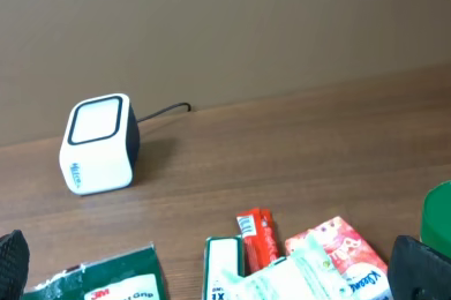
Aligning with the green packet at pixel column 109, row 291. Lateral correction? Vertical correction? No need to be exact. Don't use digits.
Left by eight centimetres, down by nineteen centimetres.
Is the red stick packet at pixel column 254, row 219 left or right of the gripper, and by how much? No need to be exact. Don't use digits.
Right by four centimetres.
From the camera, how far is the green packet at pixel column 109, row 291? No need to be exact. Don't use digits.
Thirty-one centimetres.
